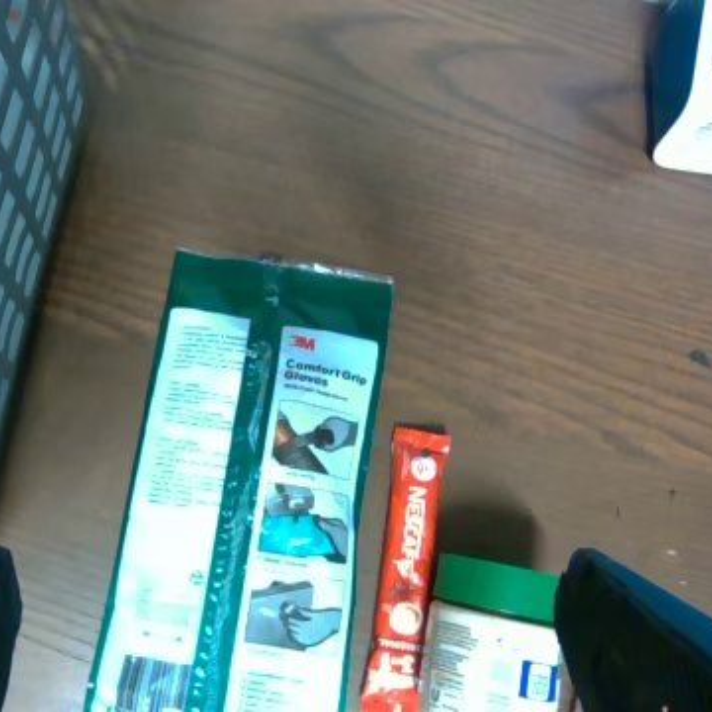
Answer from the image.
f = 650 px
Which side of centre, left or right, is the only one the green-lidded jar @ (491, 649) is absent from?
left

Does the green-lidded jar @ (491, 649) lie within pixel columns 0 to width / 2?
no

